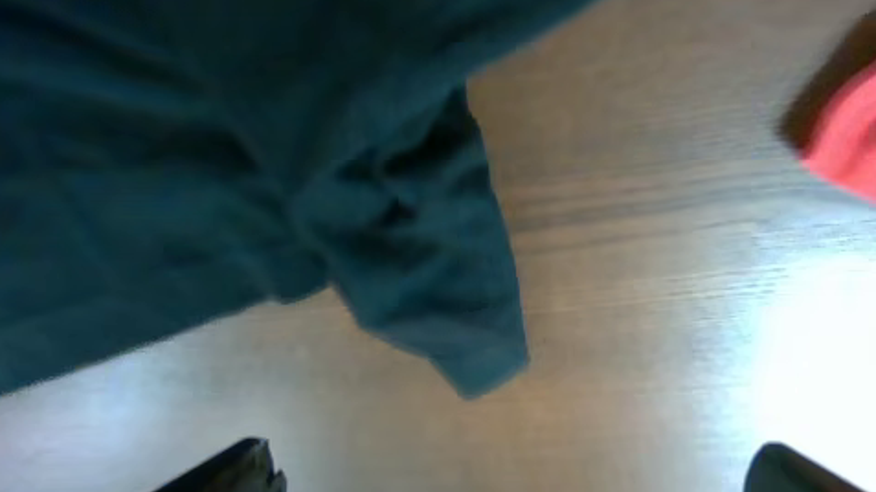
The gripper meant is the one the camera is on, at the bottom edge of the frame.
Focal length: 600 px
Tell me how much farther the gripper must advance to line up with the dark cloth seen at (208, 145). Use centimeters. Just the number.
Answer: 15.4
Gripper needs to face the dark cloth seen at (208, 145). What's the shift across and up/down? Use centimeters. Just the number. Positive means right and up.
Answer: -11.8, 1.4
